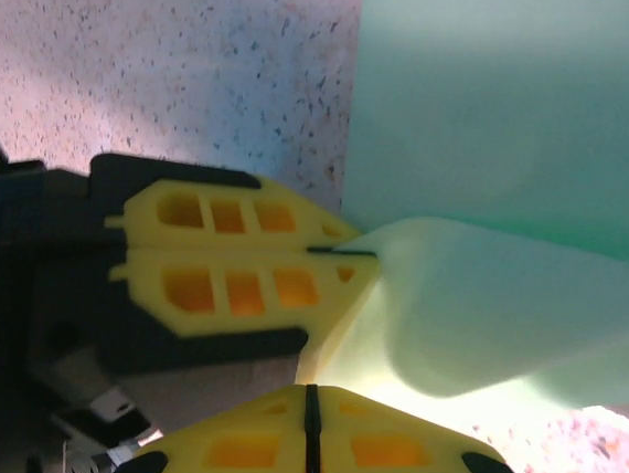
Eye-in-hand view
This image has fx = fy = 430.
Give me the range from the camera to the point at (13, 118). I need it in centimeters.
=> around 28.6cm
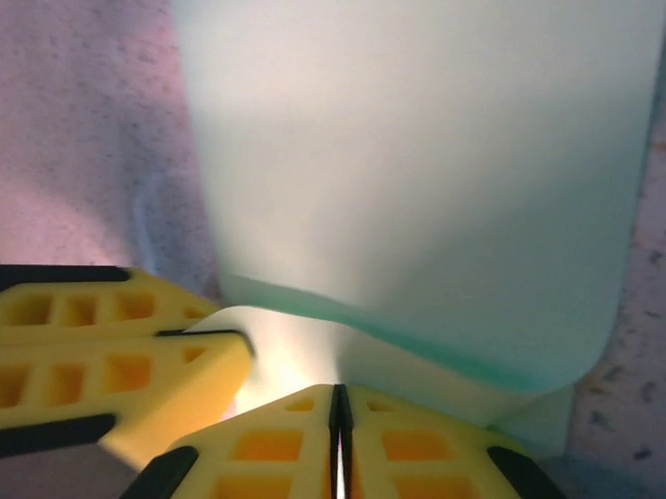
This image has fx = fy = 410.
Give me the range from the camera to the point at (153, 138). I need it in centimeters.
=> around 13.0cm
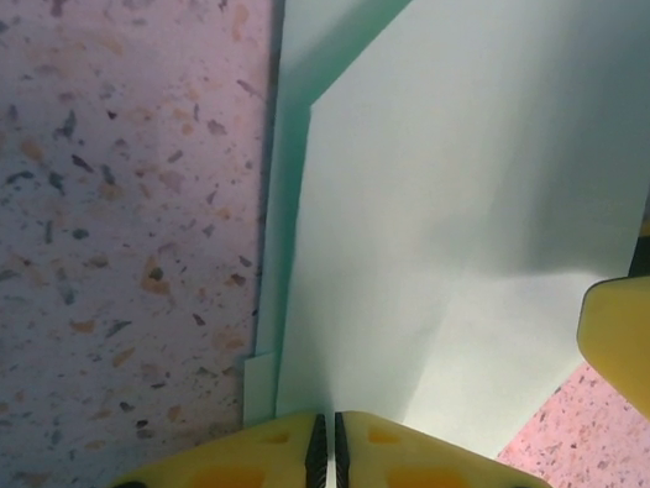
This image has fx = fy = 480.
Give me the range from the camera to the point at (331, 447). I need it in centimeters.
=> around 9.4cm
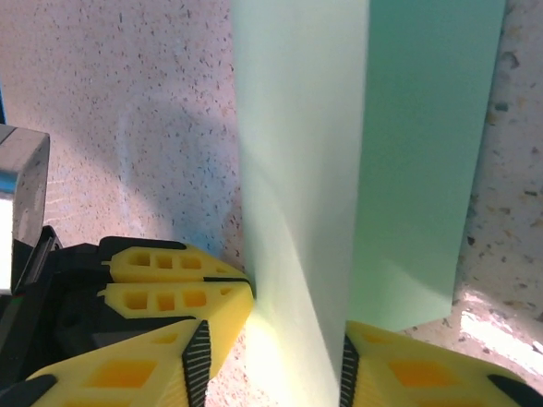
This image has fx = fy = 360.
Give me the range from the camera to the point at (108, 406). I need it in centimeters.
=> around 5.6cm
